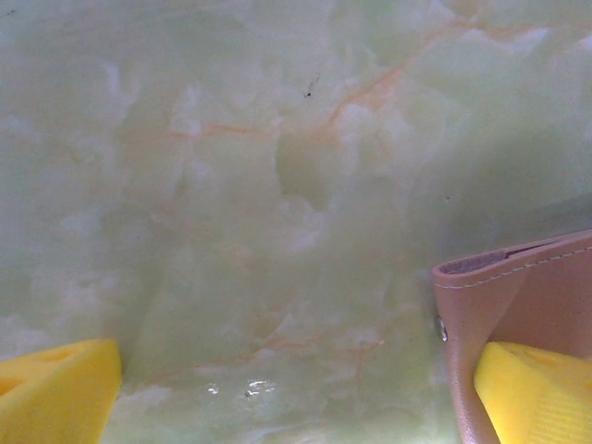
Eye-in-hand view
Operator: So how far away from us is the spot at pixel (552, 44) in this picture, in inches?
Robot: 3.6 in.
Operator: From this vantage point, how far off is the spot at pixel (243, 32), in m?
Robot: 0.087 m.
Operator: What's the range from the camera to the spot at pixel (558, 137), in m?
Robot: 0.093 m.
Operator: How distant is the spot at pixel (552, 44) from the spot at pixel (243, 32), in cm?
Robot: 7.7 cm.
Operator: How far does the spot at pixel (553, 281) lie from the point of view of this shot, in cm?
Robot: 8.3 cm.
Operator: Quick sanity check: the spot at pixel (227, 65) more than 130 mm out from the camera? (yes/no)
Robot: No.
